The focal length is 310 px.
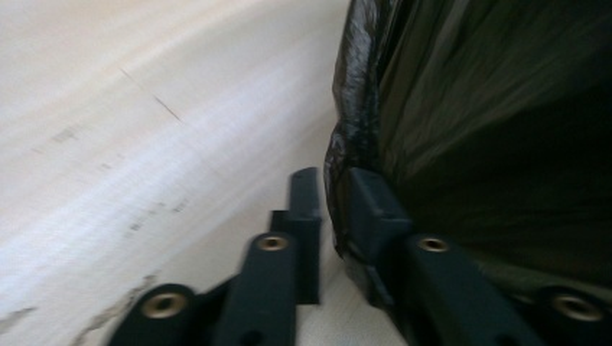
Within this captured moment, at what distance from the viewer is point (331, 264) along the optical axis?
0.147 m

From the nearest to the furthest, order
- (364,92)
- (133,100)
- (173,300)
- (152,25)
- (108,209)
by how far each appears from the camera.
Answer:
1. (173,300)
2. (364,92)
3. (108,209)
4. (133,100)
5. (152,25)

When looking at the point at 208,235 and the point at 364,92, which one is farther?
the point at 208,235

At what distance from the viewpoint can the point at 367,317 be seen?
140mm

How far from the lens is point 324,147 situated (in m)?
0.175

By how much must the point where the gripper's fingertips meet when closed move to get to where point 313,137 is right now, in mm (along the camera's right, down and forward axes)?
(-5, -26, 64)

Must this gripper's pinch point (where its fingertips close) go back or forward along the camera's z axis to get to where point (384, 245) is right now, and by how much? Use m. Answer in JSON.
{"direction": "back", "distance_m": 0.035}

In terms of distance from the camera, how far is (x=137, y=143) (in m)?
0.153

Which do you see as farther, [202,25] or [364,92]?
[202,25]

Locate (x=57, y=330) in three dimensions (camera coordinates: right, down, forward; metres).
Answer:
(-0.091, 0.058, 0.114)

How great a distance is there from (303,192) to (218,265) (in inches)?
2.66

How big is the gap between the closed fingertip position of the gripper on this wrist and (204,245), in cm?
6.6

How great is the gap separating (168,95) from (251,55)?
5.8 centimetres

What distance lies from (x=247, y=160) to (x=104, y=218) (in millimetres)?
68

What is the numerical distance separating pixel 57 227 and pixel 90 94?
2.75 inches

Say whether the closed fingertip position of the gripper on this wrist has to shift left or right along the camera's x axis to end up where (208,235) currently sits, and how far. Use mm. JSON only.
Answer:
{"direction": "left", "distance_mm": 54}

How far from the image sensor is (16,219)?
0.127 m

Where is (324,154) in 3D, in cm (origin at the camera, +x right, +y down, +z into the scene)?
(1.1, -1.0, 17.3)

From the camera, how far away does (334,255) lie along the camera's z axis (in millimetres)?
148

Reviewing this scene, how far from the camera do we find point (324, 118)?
0.184 metres

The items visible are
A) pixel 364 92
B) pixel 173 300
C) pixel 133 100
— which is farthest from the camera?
pixel 133 100

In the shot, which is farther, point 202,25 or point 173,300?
point 202,25

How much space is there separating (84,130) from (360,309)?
15.5 cm

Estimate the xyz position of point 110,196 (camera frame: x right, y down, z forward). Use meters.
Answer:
(-0.087, 0.011, 0.139)

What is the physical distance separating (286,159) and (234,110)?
0.041 m

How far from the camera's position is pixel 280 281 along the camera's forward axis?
0.195 ft

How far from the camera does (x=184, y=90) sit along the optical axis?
0.172 meters
